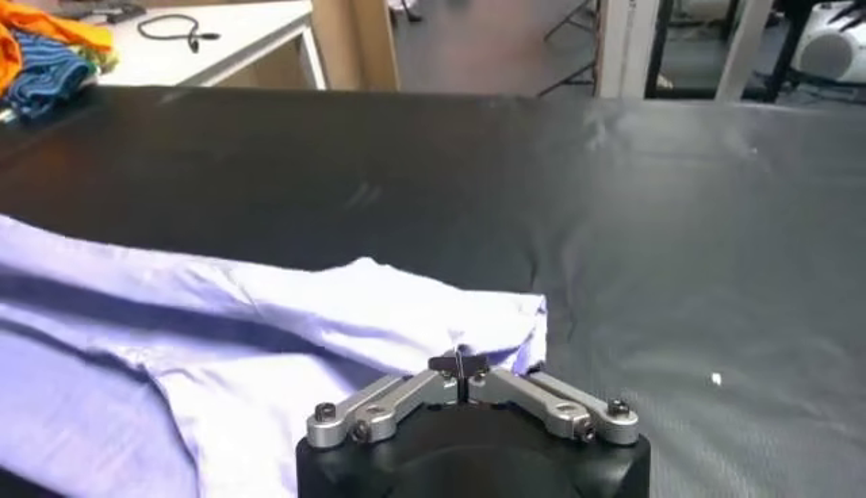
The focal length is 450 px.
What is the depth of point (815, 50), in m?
2.08
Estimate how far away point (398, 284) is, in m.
0.30
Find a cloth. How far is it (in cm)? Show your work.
Location: (56, 72)
Endpoints: (39, 114), (55, 42)
Apparent size = √((55 - 39)² + (114 - 42)²) = 74 px
Physical size ≈ 13.2 cm
Depth = focal length · physical size / apparent size = 450 · 13.2 / 74 = 80.3 cm
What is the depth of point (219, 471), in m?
0.26
